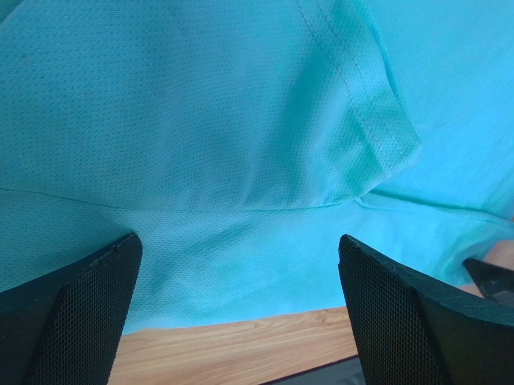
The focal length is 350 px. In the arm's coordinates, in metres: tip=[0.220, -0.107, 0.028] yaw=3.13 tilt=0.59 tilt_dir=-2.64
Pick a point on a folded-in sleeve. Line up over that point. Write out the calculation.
Folded-in sleeve: at (342, 136)
Going straight down, the gripper lands at: (217, 216)
Error right in the image ≈ 0.070 m
Error up in the image ≈ 0.027 m
Image right, in the arm's axes = (cos(yaw), sin(yaw)) = (cos(3.13), sin(3.13)) = (-1.000, 0.012)
Image up, in the arm's axes = (-sin(yaw), cos(yaw)) = (-0.012, -1.000)
Move = error right × image right + error up × image up = 0.070 × (-1.000, 0.012) + 0.027 × (-0.012, -1.000) = (-0.070, -0.026) m
New position = tip + move = (0.220, -0.107) + (-0.070, -0.026) = (0.150, -0.133) m
Length of the move = √((-0.070)² + (-0.026)²) = 0.075 m
Lined up before the move (within 0.02 m)? 0.075 ≥ 0.02, so no
